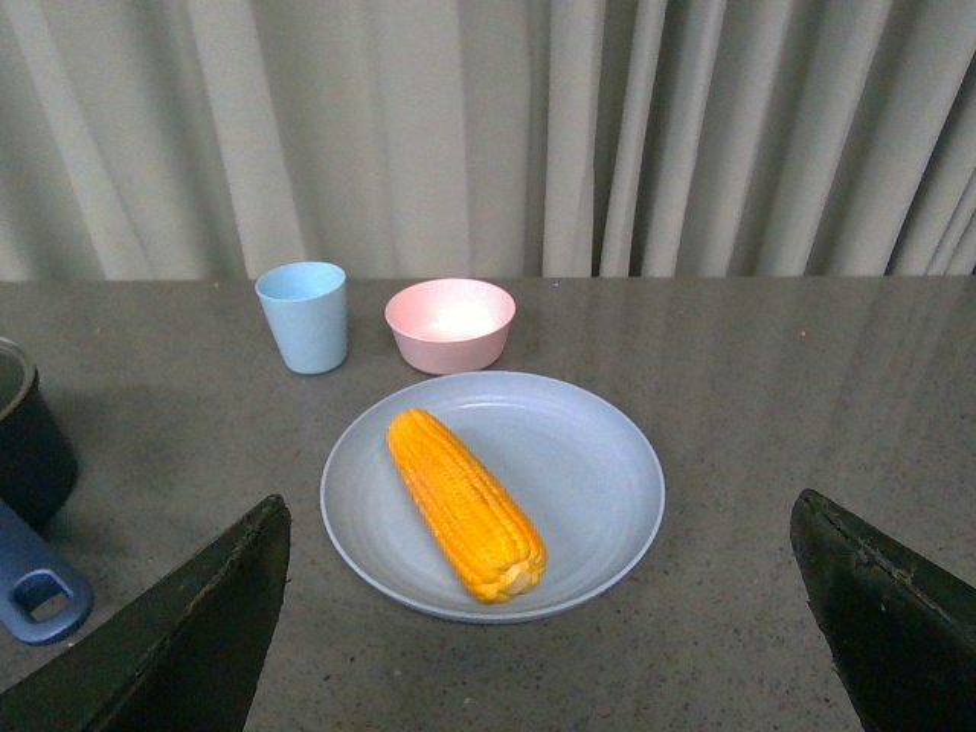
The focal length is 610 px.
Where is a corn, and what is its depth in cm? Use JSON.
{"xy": [485, 534], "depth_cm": 33.8}
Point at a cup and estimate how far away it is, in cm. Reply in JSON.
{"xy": [296, 282], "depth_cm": 56.6}
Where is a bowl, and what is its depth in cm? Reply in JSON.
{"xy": [449, 324], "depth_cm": 61.3}
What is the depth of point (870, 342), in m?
0.602
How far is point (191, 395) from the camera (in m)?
0.530
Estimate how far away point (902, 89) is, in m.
0.605
